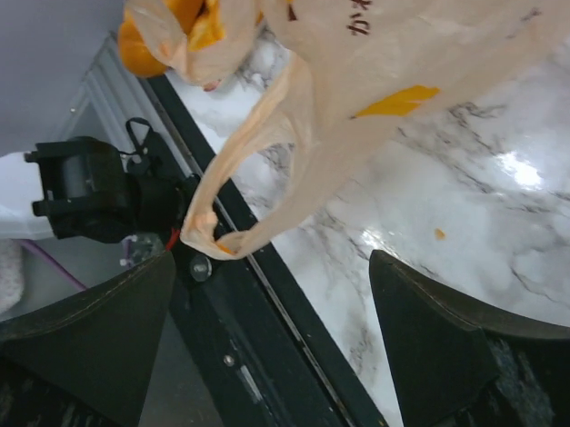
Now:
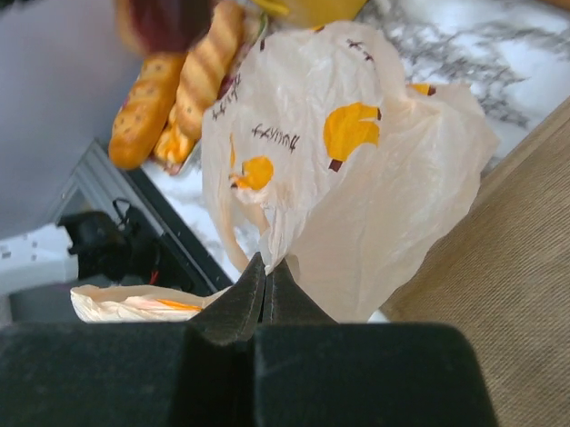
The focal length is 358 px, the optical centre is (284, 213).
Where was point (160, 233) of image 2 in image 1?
[187, 173]
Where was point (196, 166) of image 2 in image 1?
[243, 80]
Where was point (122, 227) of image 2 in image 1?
[136, 159]
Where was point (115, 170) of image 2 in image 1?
[134, 79]
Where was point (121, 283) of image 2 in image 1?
[132, 238]
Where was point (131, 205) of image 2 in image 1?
[152, 130]
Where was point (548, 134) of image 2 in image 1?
out of view
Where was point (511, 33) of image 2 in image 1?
out of view
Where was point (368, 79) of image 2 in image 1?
out of view
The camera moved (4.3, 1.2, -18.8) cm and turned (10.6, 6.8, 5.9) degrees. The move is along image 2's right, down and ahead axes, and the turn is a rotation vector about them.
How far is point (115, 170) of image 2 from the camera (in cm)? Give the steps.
Same point in image 1: (134, 79)
Lens distortion: small
With the camera's turn undone = (134, 79) rotated by (-10.6, -6.8, -5.9) degrees = (80, 163)
Parallax in x = 80 - 115 = -35 px
Pixels from centre = 80 - 284 = -204 px
Depth = (focal length * move right - pixels from centre * move ahead) / parallax = (358 * 4.3 - (-204) * (-18.8)) / (-35) = (1539.4 - 3835.2) / (-35) = -2295.8 / (-35) = 65.6 cm
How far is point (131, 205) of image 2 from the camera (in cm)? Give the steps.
Same point in image 1: (152, 130)
Lens distortion: small
With the camera's turn undone = (152, 130) rotated by (-10.6, -6.8, -5.9) degrees = (100, 212)
Parallax in x = 100 - 131 = -31 px
Pixels from centre = 100 - 284 = -184 px
Depth = (focal length * move right - pixels from centre * move ahead) / parallax = (358 * 4.3 - (-184) * (-18.8)) / (-31) = (1539.4 - 3459.2) / (-31) = -1919.8 / (-31) = 61.9 cm
